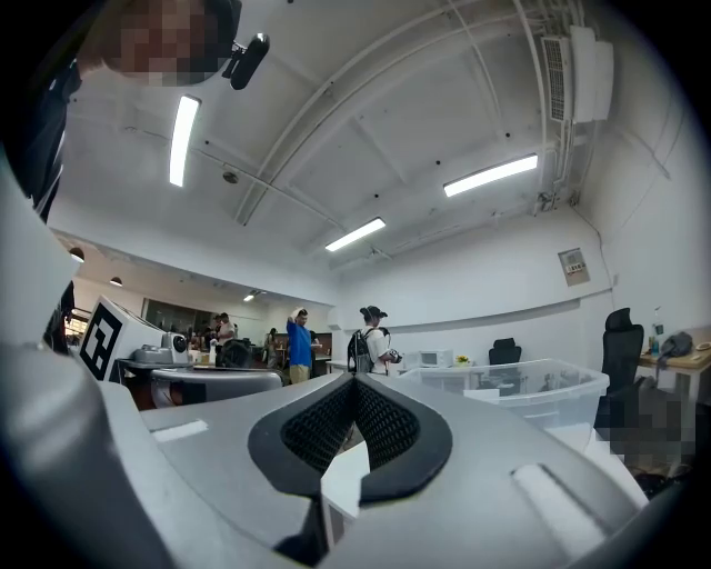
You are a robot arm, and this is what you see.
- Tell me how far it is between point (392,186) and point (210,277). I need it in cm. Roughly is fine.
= 337
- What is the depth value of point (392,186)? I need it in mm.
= 2301
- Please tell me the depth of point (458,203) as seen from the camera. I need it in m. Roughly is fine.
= 2.38
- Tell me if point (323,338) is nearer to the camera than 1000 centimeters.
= Yes
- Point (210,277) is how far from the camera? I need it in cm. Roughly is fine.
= 237
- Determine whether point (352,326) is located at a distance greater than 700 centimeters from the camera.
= No
